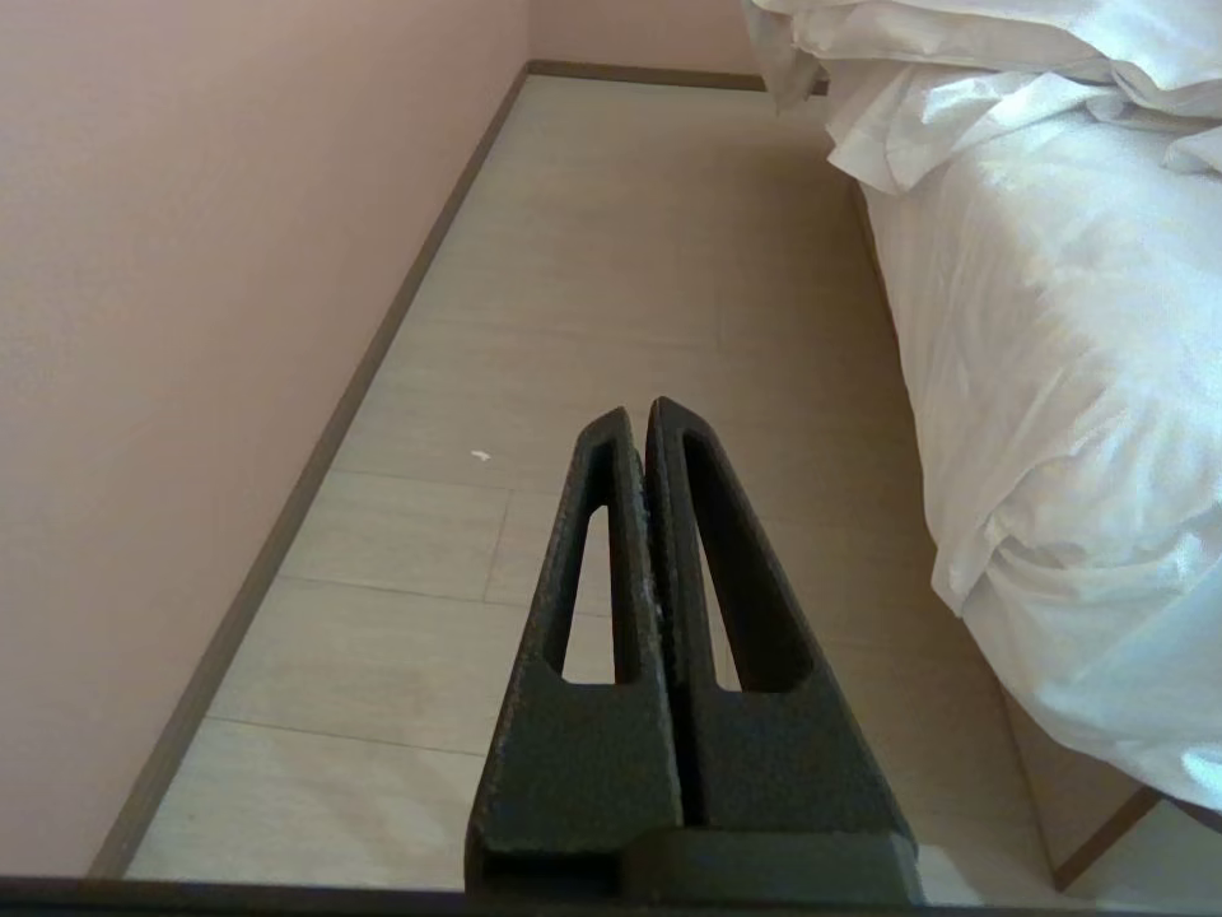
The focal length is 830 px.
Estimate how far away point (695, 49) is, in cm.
219.8
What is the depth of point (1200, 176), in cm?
57.6
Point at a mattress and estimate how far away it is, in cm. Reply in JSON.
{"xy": [1134, 307], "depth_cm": 48.7}
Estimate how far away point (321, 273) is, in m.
1.038
